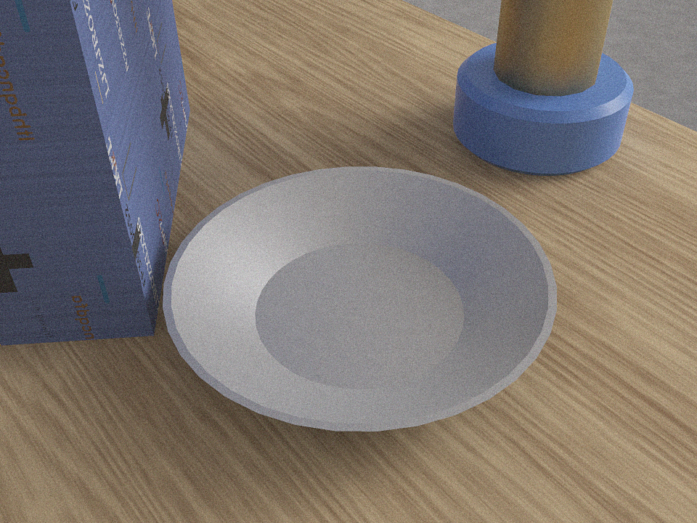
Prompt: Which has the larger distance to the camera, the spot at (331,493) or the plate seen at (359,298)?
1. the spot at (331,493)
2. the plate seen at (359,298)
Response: 2

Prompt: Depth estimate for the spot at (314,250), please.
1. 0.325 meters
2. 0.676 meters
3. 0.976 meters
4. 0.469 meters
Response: 1

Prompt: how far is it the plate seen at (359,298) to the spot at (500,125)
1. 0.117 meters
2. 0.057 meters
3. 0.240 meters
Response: 1

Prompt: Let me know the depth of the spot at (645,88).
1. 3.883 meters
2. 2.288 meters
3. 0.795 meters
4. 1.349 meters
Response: 2

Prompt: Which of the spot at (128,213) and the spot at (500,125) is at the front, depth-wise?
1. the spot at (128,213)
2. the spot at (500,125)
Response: 1

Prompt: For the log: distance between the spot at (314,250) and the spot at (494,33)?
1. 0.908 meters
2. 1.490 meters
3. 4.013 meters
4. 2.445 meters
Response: 4

